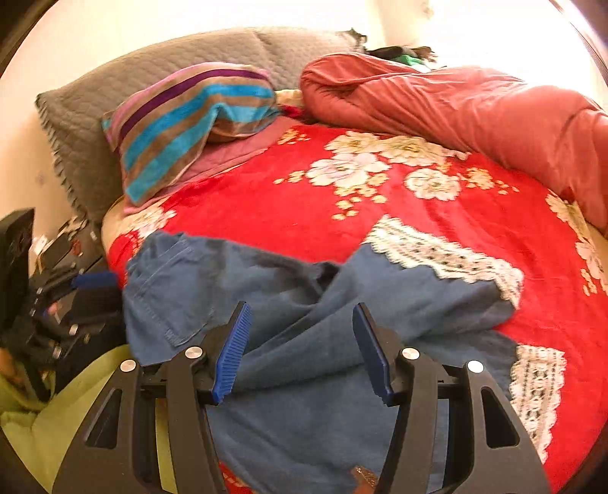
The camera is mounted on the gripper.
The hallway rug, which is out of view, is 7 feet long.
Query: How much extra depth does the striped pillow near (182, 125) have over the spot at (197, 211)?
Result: ~8.8 centimetres
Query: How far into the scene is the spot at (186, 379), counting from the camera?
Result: ~6.1 centimetres
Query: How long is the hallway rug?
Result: 7 feet
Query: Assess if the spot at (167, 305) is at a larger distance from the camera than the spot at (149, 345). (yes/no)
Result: yes
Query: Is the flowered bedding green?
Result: No, the flowered bedding is red.
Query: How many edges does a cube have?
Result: A cube has 12 edges.
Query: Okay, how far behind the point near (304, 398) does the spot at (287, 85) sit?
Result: ~87.2 centimetres
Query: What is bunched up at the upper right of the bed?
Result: It is a crumpled coral-red comforter.
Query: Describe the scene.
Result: A bed is covered with floral bedding, with pillows at the back left and a crumpled comforter at the back right. A blue garment with cream lace trim lies across the bed. Black gripper fingers with blue pads reach in from the bottom.
